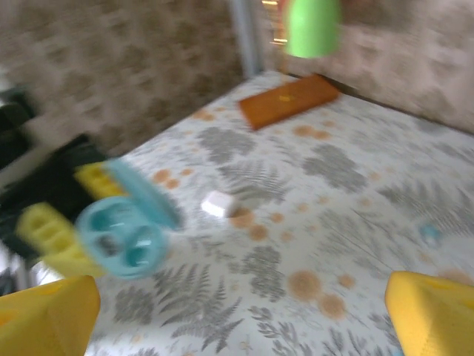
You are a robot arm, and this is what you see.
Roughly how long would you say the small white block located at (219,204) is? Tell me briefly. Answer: around 5.7 cm
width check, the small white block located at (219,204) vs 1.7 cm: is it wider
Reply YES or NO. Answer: YES
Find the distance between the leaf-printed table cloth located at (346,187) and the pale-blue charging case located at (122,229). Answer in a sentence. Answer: They're about 38.5 cm apart.
